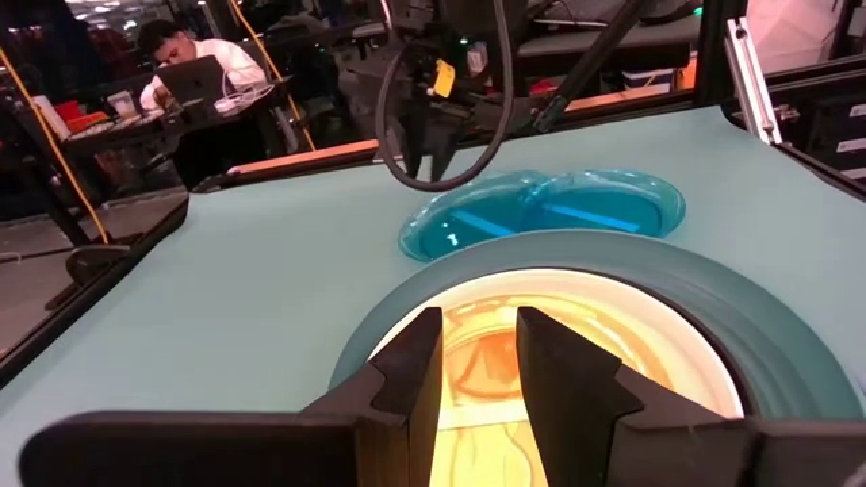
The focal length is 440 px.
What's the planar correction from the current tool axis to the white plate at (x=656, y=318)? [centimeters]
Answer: Right: 11.2 cm / down: 6.4 cm.
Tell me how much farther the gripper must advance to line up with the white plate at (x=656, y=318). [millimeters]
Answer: ~118 mm.
